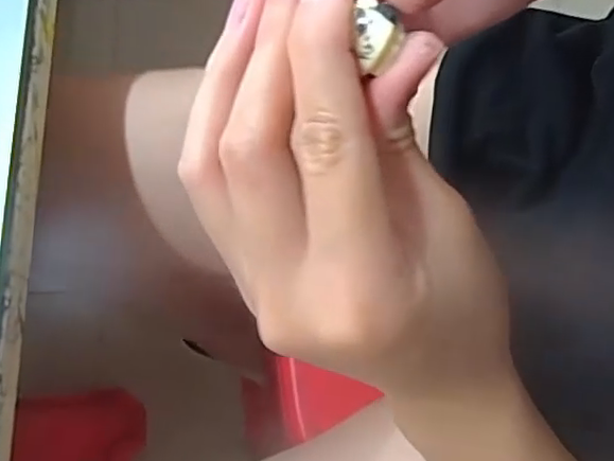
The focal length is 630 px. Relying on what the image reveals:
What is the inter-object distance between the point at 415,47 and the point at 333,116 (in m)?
0.025

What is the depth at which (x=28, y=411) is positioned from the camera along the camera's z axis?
2.458 feet

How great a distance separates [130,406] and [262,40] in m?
0.846

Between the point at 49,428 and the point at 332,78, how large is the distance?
738 millimetres

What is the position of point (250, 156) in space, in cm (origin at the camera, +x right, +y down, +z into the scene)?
(-1.4, -1.7, 14.8)

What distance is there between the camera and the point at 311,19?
0.463 ft

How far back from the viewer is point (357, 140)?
0.472ft

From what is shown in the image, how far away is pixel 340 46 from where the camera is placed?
142 millimetres

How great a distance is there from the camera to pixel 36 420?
0.742m

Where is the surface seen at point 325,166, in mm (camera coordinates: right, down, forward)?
(4, -14, 144)

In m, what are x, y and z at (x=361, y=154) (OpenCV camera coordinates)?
(0.012, -0.017, 0.144)

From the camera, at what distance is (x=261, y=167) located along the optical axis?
14.8 centimetres

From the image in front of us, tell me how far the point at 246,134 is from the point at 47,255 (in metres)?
0.776

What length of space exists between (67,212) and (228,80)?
0.757m

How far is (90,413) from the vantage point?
817 mm

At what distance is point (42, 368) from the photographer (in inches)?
43.78

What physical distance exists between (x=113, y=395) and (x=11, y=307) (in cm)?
70.1

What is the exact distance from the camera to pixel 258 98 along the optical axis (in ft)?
0.483
